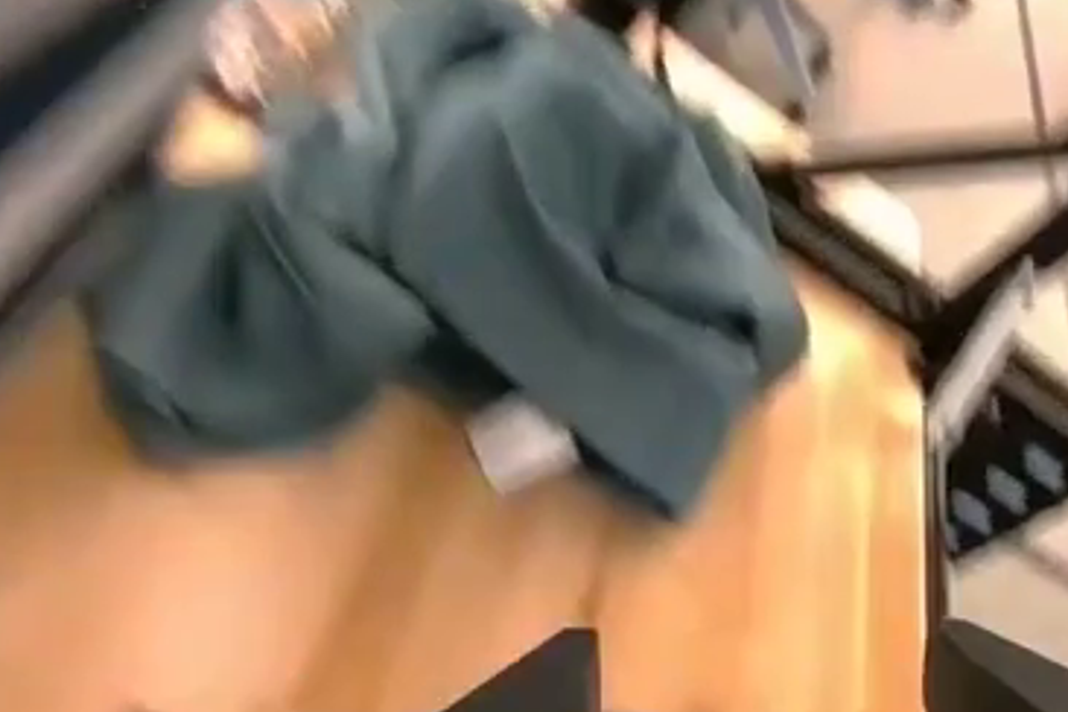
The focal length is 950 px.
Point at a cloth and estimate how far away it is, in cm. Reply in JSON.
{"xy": [494, 237], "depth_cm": 43.3}
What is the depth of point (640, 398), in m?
0.48
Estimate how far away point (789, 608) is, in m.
0.57
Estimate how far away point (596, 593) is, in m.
0.49
